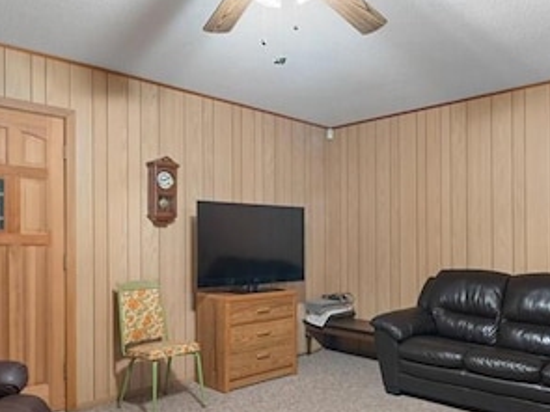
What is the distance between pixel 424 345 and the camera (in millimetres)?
3500

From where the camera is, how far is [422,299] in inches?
163

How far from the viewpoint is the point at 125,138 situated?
4.06 m

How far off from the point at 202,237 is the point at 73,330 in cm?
119

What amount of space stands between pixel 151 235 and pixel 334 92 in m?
2.00

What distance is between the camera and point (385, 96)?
172 inches

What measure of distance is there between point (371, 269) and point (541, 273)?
180 centimetres

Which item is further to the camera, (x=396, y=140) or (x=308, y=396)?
(x=396, y=140)

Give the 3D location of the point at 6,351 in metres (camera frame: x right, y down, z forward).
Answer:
(-1.77, 0.99, 3.42)

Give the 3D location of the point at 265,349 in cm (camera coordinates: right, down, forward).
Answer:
(-6, 127, 418)

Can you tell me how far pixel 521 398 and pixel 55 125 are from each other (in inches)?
147

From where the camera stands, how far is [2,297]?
3447 millimetres

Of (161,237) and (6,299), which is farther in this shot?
(161,237)

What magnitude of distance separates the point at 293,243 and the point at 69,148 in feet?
7.03

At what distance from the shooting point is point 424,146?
4.71m

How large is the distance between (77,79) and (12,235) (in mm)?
1228

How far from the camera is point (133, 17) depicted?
3042 mm

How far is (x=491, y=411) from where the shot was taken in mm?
3077

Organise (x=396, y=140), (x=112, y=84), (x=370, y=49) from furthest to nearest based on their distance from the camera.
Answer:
(x=396, y=140)
(x=112, y=84)
(x=370, y=49)

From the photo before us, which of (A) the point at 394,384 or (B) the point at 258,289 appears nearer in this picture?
(A) the point at 394,384

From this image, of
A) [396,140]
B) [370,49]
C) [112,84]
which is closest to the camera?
[370,49]

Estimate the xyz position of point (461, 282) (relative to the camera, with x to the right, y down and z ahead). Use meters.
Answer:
(1.61, 0.66, 3.94)

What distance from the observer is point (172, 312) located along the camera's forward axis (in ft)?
13.9
